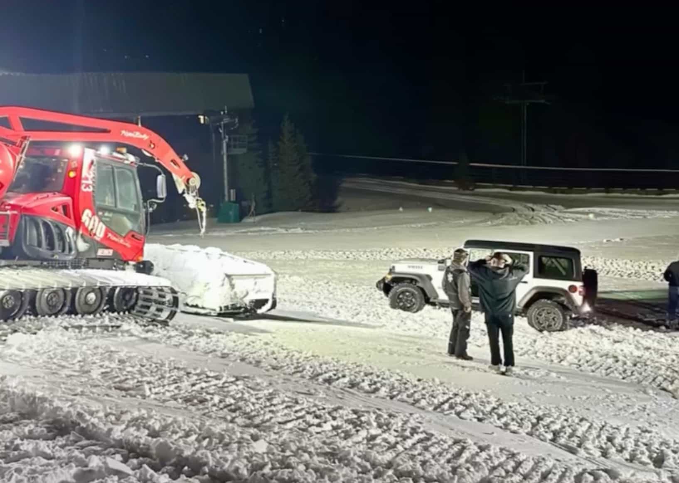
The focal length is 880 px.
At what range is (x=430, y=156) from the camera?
74938 millimetres

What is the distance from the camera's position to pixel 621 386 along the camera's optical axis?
438 inches

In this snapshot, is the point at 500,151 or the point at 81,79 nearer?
the point at 81,79

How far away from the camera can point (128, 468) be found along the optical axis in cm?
616

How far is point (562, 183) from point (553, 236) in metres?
22.4

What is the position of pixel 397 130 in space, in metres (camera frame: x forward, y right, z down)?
(78.56, 5.19, -9.88)

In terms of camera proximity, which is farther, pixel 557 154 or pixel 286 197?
pixel 557 154

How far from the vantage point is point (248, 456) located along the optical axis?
6574 millimetres

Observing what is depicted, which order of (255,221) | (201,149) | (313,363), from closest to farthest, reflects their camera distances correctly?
(313,363)
(255,221)
(201,149)

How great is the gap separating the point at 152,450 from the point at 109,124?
27.9ft

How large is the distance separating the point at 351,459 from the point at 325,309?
1081 cm

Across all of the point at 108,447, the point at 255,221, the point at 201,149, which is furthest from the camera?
the point at 201,149

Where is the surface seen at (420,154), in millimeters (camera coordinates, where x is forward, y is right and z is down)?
(75625, 6917, -7415)

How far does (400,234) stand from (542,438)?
27397mm

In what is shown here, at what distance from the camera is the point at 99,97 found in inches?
1960

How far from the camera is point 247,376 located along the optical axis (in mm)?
9695

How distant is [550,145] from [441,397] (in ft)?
204

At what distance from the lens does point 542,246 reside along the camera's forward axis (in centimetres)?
1666

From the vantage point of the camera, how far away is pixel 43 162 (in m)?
13.2

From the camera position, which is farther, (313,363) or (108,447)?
(313,363)

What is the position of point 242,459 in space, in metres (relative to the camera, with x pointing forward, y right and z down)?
(6.47, -0.71, 1.60)

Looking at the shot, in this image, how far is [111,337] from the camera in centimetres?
1169

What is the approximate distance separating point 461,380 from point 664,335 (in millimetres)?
6498
